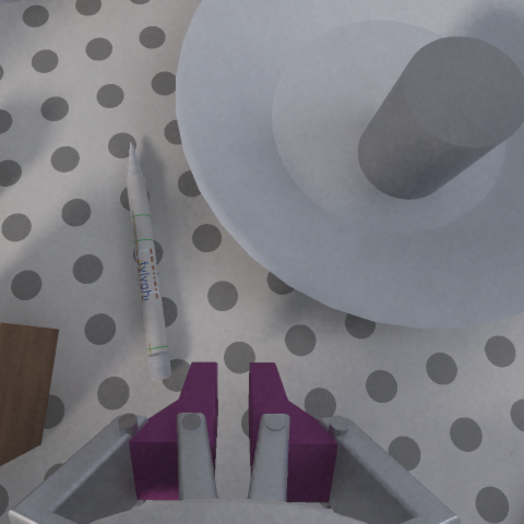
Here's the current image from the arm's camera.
The distance from the fingertips to the cylinder is 104 mm.
The distance from the fingertips to the pen located at 147,271 is 54 mm.
The distance from the fingertips to the plate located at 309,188 is 84 mm.
The distance from the fingertips to pixel 120,288 is 61 mm.
The distance from the fingertips to pixel 390,28 is 168 mm.
The distance from the fingertips to pixel 366,195 is 93 mm.
